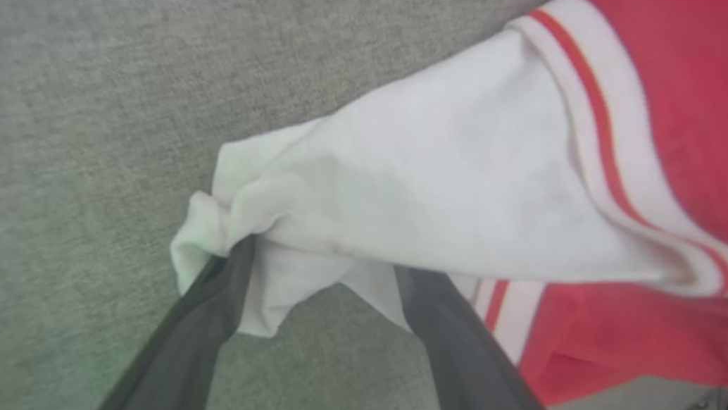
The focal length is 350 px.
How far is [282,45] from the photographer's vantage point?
9.1 cm

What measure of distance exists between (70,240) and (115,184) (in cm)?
1.8

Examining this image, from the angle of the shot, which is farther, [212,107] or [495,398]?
[212,107]

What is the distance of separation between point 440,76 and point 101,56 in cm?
8.8

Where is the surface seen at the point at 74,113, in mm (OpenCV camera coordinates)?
(-70, -22, 77)

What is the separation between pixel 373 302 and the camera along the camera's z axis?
4.09 inches

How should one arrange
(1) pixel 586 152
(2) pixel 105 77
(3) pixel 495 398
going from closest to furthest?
(3) pixel 495 398
(2) pixel 105 77
(1) pixel 586 152

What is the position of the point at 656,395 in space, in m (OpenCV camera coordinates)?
(0.134, 0.087, 0.160)

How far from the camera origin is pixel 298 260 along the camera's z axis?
94 mm

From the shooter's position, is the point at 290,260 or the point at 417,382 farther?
the point at 417,382

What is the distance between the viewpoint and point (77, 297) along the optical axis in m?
0.078

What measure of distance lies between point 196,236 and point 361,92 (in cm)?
5.9

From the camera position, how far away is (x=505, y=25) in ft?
0.366

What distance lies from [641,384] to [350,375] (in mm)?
138

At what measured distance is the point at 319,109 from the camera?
0.095 metres

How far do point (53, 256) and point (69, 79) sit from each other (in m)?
0.043

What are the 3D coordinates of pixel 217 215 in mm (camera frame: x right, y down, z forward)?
(-38, 3, 86)

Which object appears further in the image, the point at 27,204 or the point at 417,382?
the point at 417,382

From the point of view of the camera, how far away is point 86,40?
0.252 ft

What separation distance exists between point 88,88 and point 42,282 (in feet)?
0.161

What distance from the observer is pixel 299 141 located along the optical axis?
90mm

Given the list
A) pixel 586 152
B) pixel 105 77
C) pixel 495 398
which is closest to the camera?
pixel 495 398

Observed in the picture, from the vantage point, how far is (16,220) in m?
0.073
